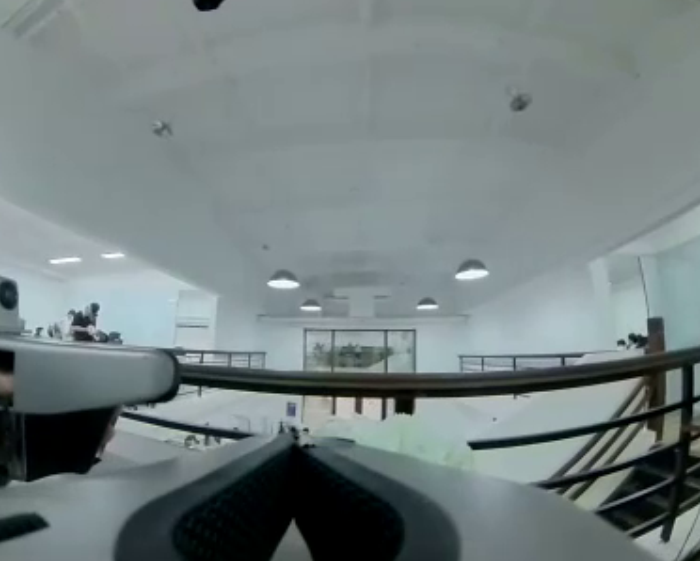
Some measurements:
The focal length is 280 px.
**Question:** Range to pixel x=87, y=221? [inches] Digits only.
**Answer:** 89.4

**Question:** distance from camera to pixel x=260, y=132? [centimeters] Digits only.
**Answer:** 309.4

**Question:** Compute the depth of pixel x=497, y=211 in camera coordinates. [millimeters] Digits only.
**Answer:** 4884

